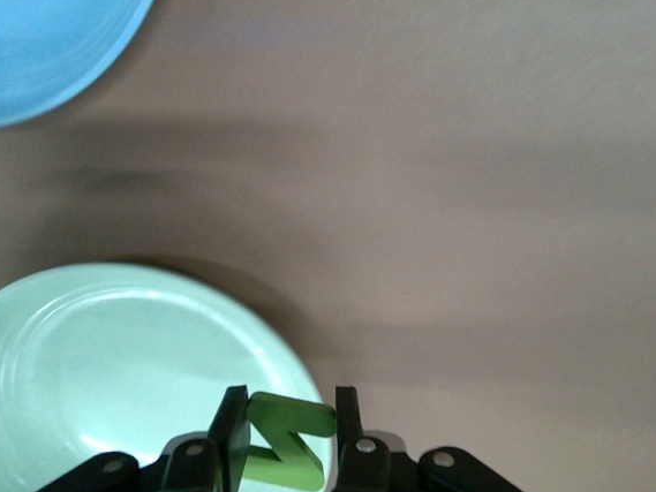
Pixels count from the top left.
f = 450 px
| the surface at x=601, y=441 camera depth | 25.2 centimeters |
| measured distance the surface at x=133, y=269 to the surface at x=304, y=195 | 8.5 centimeters |
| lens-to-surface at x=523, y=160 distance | 20.2 centimeters |
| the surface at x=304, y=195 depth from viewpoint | 20.9 centimeters |
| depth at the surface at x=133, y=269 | 20.0 centimeters |
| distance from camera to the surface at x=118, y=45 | 17.3 centimeters |
